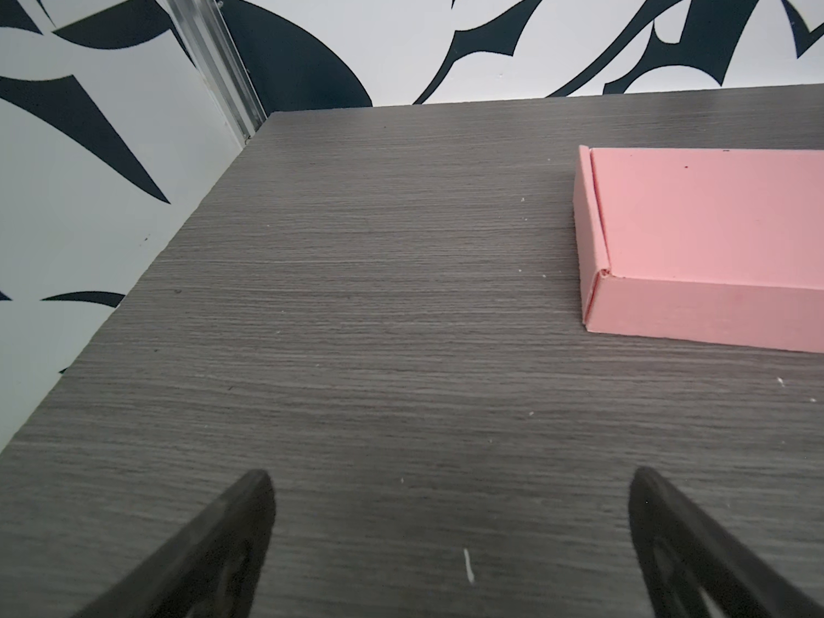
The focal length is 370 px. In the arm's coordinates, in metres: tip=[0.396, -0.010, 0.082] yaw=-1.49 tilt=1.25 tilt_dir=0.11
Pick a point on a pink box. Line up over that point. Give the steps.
Pink box: pixel (786, 250)
Going straight down, the gripper lands at: (460, 557)
Gap right in the picture ≈ 0.156 m
Gap up in the picture ≈ 0.097 m
Picture right, in the arm's axes = (cos(yaw), sin(yaw)) = (cos(-1.49), sin(-1.49)) = (0.081, -0.997)
Picture up, in the arm's axes = (-sin(yaw), cos(yaw)) = (0.997, 0.081)
Move = gap right × picture right + gap up × picture up = 0.156 × (0.081, -0.997) + 0.097 × (0.997, 0.081) = (0.109, -0.148) m
New position = tip + move = (0.396, -0.010) + (0.109, -0.148) = (0.505, -0.158) m
Distance to move = √(0.109² + (-0.148)²) = 0.184 m
Lined up to begin with (within 0.02 m)? 0.184 ≥ 0.02, so no
